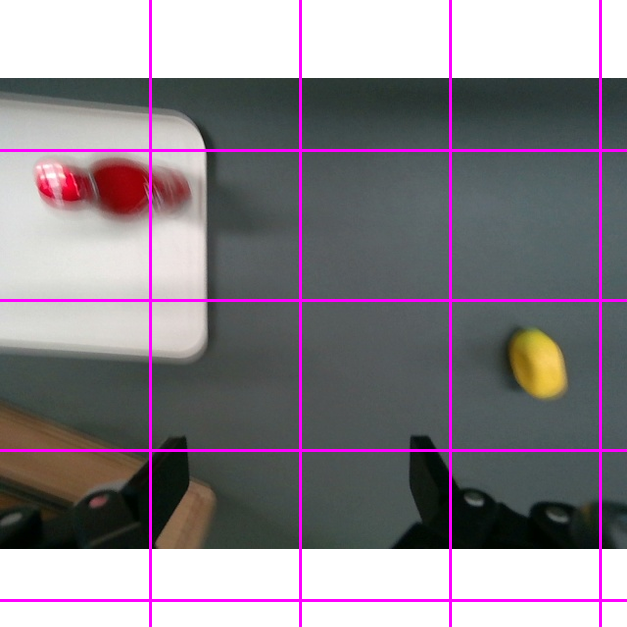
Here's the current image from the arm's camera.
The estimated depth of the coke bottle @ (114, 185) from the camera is 289 mm.
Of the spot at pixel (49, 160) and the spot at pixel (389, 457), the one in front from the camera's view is the spot at pixel (49, 160).
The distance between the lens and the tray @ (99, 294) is 439 mm.
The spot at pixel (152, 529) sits 110 mm from the camera.
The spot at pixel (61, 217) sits 415 mm from the camera.
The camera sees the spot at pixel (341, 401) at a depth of 492 mm.
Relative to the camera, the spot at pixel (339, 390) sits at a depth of 487 mm.
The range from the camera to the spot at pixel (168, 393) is 479 mm.
